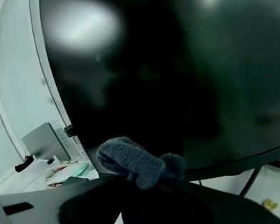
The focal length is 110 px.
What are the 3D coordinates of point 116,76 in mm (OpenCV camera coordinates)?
(-26, -40, 117)

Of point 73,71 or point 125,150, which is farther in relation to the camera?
point 73,71

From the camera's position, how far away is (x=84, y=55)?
118 mm

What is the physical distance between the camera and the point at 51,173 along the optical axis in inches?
17.62

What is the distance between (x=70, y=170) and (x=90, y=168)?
0.475 feet

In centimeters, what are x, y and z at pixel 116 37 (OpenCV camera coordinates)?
(-2.4, -8.1, 10.4)

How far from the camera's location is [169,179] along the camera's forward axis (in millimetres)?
82

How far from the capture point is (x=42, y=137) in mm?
514

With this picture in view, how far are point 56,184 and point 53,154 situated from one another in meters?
0.282

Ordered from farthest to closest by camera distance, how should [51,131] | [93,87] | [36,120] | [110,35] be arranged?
[36,120], [51,131], [93,87], [110,35]

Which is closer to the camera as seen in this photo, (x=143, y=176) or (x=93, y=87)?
(x=143, y=176)

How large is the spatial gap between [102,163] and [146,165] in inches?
1.65

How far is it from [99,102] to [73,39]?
3.69 inches

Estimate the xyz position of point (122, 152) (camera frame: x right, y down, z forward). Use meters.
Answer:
(-0.014, 0.034, 0.087)

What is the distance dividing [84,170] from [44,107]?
39.1 centimetres

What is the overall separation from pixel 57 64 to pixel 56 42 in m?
0.034

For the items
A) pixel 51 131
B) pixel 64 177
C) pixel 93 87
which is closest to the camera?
pixel 93 87

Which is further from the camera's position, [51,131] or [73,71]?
[51,131]

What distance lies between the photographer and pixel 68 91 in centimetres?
13.8

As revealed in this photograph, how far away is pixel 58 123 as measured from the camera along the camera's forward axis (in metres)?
0.466

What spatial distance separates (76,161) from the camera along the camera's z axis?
1.653 ft

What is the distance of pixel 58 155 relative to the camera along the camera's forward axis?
0.534 meters

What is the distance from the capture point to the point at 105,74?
0.119 metres
